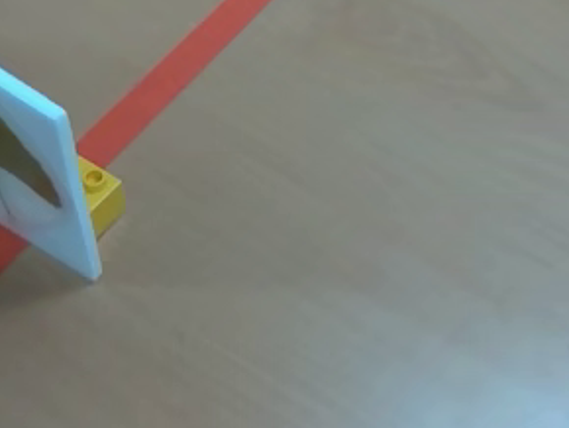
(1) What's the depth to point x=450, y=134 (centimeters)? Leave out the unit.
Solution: 39
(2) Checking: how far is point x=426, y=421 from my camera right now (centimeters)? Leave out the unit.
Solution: 30
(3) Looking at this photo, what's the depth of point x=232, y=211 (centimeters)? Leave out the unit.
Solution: 36
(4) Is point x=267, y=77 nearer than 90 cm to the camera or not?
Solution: yes
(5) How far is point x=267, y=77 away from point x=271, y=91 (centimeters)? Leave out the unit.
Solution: 1
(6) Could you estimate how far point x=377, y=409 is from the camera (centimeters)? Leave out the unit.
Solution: 31
